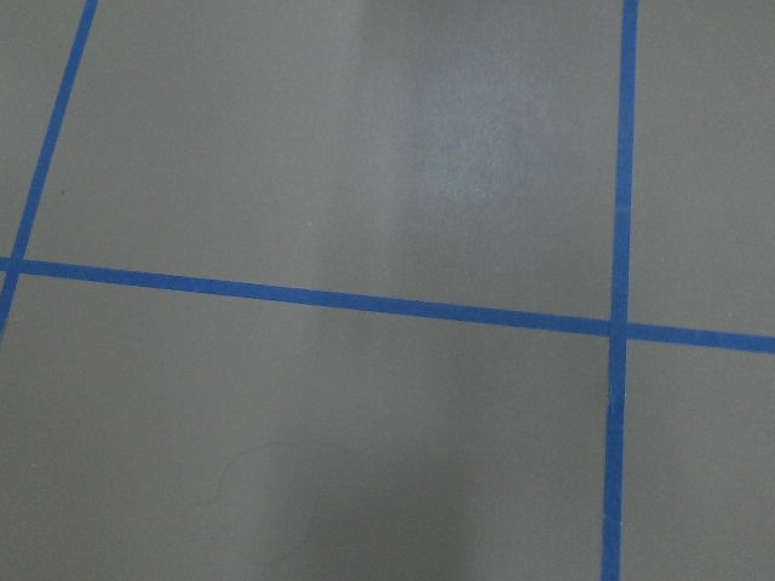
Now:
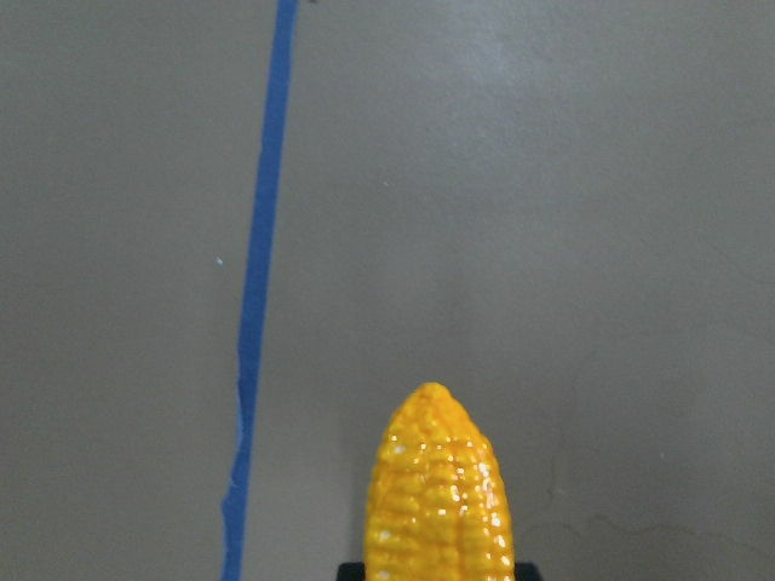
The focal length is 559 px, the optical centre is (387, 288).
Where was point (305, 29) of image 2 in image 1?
[14, 322]
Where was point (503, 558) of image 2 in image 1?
out of view
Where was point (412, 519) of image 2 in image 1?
out of view
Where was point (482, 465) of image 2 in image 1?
out of view
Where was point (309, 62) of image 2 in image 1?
[13, 348]
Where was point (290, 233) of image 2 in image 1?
out of view
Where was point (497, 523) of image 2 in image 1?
out of view
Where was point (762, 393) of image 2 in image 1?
out of view
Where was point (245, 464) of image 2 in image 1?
out of view
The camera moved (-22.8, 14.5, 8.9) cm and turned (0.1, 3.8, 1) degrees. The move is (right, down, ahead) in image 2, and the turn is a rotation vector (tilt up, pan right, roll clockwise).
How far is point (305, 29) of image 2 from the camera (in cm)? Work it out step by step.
Match in image 1: (14, 322)
Lens distortion: small
Corrected for the turn = (14, 322) rotated by (-0.1, -3.8, -1) degrees = (-41, 332)
Parallax in x = -41 - 305 = -346 px
Pixels from centre = -41 - 387 = -428 px
Depth = (focal length × move right - pixels from centre × move ahead) / parallax = (559 × (-22.8) - (-428) × 8.9) / (-346) = (-12745.2 - (-3809.2)) / (-346) = -8936 / (-346) = 25.8 cm
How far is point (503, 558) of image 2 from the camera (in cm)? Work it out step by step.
Match in image 1: out of view, so can't triangulate
Depth ≈ 12.4 cm
